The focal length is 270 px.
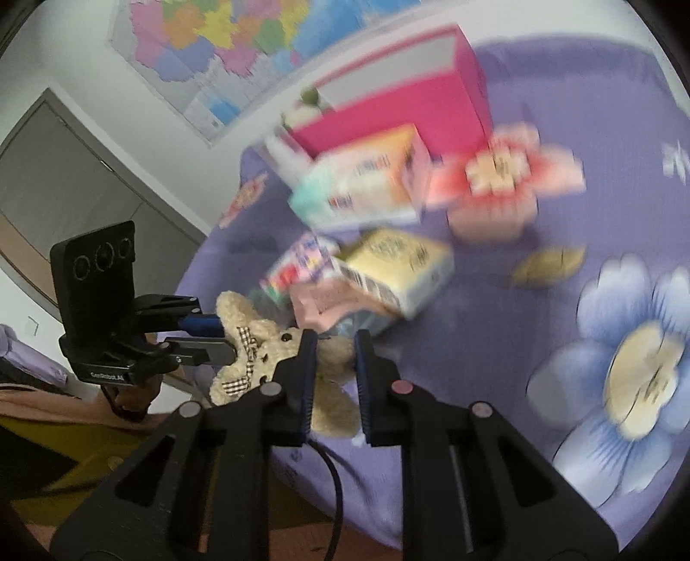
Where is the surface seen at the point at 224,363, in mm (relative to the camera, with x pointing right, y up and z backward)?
(-73, -59, -155)

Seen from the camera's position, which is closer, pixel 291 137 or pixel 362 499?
pixel 362 499

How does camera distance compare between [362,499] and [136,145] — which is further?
[136,145]

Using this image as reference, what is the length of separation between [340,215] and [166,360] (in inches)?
7.62

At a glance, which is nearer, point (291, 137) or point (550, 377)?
point (550, 377)

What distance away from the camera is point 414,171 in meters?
0.21

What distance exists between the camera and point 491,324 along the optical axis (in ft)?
0.45

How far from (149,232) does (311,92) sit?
1315mm

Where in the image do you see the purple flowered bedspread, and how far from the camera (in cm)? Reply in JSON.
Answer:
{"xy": [497, 345], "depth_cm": 12.8}

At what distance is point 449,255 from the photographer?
0.16 metres

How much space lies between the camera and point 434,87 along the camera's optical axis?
176 millimetres

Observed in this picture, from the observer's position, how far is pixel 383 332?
0.600 ft

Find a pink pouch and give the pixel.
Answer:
(323,302)

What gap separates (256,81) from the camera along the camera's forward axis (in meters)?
0.48

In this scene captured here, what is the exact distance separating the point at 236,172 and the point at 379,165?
80.0 centimetres

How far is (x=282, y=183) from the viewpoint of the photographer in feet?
1.56

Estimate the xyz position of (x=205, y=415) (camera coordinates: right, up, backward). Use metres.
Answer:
(-0.040, -0.043, -0.065)

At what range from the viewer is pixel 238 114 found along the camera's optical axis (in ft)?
1.94

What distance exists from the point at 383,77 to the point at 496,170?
0.26m
